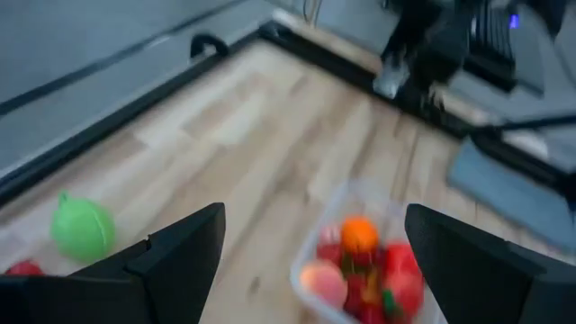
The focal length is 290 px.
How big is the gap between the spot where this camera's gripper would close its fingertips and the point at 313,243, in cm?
28.4

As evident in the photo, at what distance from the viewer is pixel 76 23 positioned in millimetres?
1953

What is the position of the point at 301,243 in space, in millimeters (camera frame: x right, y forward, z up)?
(15, 376, -101)

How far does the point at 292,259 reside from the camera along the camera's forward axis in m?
0.36

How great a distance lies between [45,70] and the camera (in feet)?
5.37

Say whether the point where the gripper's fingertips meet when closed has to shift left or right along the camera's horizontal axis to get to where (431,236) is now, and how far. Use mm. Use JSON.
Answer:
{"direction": "right", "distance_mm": 34}

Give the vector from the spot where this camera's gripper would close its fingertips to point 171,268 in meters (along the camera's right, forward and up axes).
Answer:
(-0.038, -0.042, -0.005)

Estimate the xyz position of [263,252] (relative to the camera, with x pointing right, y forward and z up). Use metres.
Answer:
(-0.033, 0.356, -0.107)

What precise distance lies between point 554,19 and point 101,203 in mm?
489

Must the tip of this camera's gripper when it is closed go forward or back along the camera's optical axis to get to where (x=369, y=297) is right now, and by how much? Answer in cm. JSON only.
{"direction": "forward", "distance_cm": 20.6}

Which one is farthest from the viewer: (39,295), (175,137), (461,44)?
(461,44)

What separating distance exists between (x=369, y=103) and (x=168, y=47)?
73.43 inches

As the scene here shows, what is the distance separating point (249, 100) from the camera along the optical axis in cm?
52.7

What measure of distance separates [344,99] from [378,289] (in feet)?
1.29

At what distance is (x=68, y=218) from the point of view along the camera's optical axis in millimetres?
281

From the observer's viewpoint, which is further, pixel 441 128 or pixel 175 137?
pixel 441 128

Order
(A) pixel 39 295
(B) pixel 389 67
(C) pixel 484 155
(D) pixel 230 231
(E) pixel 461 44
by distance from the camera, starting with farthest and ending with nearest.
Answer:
(B) pixel 389 67 → (C) pixel 484 155 → (E) pixel 461 44 → (D) pixel 230 231 → (A) pixel 39 295

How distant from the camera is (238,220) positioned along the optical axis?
0.37 metres

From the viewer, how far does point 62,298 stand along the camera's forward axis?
39mm

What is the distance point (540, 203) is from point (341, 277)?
46.4 centimetres

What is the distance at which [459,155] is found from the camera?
0.57 m

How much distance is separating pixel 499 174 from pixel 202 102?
57.6cm

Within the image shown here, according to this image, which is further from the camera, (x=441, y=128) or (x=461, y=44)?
(x=441, y=128)

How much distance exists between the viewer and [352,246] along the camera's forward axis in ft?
1.17

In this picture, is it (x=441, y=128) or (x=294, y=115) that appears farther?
(x=441, y=128)

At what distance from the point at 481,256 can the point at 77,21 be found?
8.656 ft

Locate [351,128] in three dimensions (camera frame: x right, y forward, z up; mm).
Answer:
(115, 552, 69)
